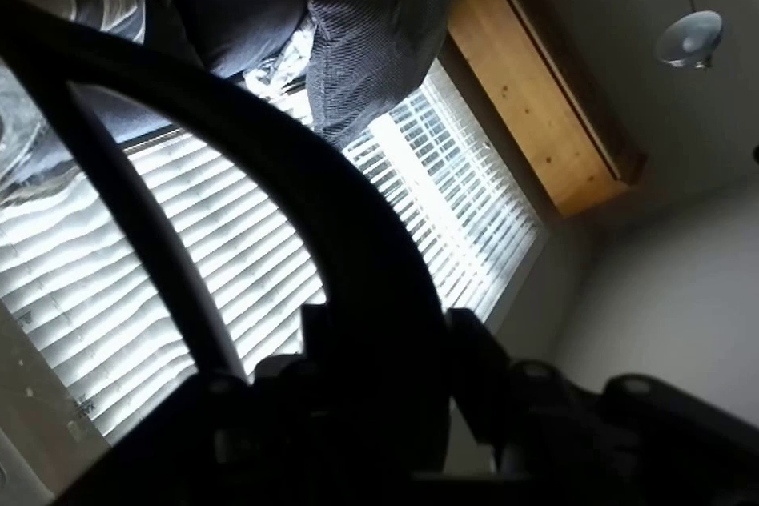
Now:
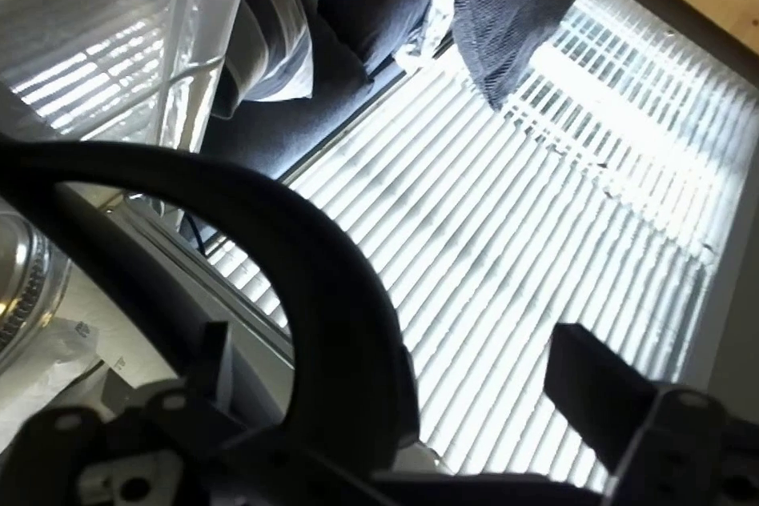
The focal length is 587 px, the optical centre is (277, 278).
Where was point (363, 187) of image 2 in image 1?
[179, 192]
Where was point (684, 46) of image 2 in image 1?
[495, 160]
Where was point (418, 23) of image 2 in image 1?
[274, 54]
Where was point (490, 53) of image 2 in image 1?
[333, 106]
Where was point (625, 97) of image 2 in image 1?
[438, 186]
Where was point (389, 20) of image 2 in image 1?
[244, 39]
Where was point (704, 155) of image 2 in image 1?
[483, 255]
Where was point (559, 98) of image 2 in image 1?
[385, 168]
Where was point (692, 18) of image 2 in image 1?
[506, 138]
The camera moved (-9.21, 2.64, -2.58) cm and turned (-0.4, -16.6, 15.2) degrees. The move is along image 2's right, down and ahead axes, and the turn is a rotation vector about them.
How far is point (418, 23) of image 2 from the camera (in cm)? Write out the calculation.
Same point in image 1: (274, 54)
Lens distortion: small
With the camera's turn undone = (274, 54) rotated by (0.4, 16.6, -15.2) degrees = (384, 29)
Parallax in x = 384 - 418 = -34 px
Pixels from centre = 384 - 277 = 107 px
Depth = (focal length * move right - pixels from centre * move ahead) / parallax = (587 * (-9.21) - 107 * (-2.58)) / (-34) = (-5406.27 - (-276.06)) / (-34) = -5130.21 / (-34) = 150.9 cm
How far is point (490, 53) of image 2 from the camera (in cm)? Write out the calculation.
Same point in image 1: (333, 106)
Lens distortion: small
With the camera's turn undone = (333, 106) rotated by (0.4, 16.6, -15.2) degrees = (460, 58)
Parallax in x = 460 - 490 = -30 px
Pixels from centre = 460 - 277 = 183 px
Depth = (focal length * move right - pixels from centre * move ahead) / parallax = (587 * (-9.21) - 183 * (-2.58)) / (-30) = (-5406.27 - (-472.14)) / (-30) = -4934.13 / (-30) = 164.5 cm
